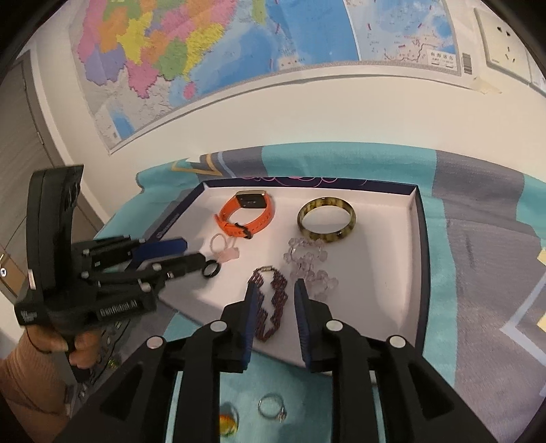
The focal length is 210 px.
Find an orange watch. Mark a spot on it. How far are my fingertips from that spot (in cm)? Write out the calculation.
Where the fingertips would meet: pixel (276, 293), depth ≈ 12.9 cm
Orange watch: pixel (245, 199), depth ≈ 25.7 cm
Ahead = object depth − fingertip depth = 25.7 − 12.9 = 12.8 cm
Right of the fingertips ≈ -3.7 cm
Down from the fingertips ≈ -8.2 cm
Total distance = √(ahead² + right² + down²) = √(12.8² + (-3.7)² + (-8.2)²) = 15.6 cm
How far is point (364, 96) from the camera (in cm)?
20.1
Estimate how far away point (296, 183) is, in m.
0.243
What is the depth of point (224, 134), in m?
0.328
